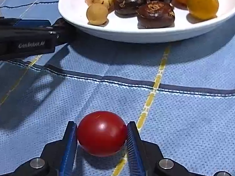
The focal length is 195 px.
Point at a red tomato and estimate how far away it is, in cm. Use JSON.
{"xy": [102, 137], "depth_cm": 10.8}
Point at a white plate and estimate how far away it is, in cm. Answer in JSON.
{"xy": [163, 33], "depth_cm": 15.6}
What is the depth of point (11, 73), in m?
0.235
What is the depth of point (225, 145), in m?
0.110
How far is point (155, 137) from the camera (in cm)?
13.2
